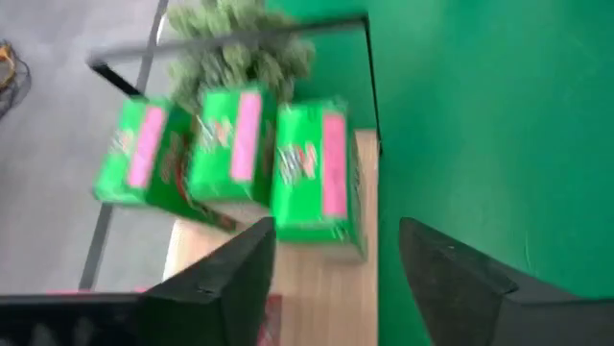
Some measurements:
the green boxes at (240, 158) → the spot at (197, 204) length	8.6 centimetres
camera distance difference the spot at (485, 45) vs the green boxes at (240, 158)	16.6 centimetres
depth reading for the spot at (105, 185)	19.0 centimetres
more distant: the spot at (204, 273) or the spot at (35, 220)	the spot at (35, 220)
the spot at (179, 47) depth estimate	19.9 centimetres
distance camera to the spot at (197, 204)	23.7 centimetres
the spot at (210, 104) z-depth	19.0 centimetres
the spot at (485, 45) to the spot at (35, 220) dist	206.0 centimetres
